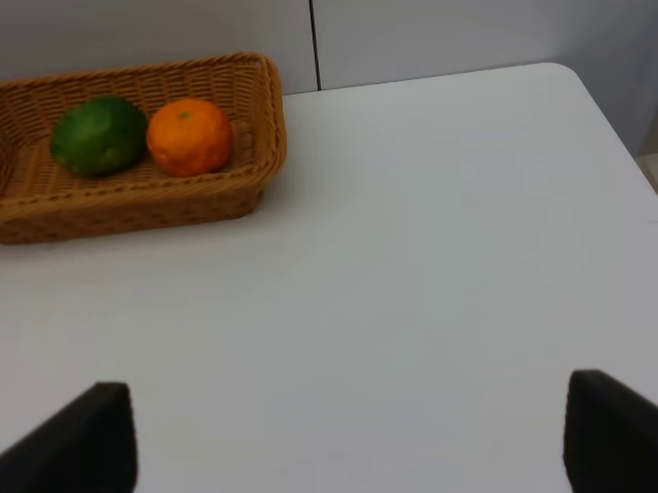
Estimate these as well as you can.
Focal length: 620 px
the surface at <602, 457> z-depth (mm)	106
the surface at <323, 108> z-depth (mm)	669
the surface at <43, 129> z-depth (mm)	645
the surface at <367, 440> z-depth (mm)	397
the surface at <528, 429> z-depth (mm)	391
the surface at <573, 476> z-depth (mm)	118
